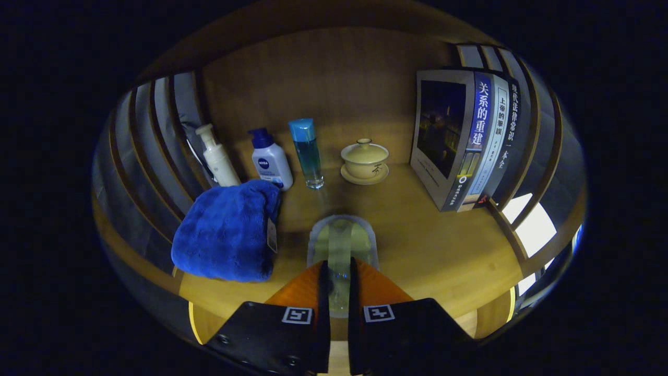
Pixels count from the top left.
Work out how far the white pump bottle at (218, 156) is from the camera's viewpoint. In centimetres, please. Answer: 27.3 cm.
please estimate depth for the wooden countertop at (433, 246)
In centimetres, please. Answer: 16.6 cm.
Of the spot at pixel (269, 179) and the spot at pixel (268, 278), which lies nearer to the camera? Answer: The spot at pixel (268, 278).
